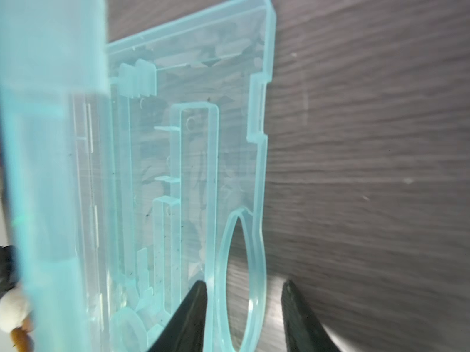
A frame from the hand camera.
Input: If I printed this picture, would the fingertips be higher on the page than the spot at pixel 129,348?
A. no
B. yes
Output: B
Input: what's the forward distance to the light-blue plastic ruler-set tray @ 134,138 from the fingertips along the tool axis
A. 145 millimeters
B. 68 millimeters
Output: B
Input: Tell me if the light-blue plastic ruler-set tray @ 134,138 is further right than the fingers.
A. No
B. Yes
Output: A
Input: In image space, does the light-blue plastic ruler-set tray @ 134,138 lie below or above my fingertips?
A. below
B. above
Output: B
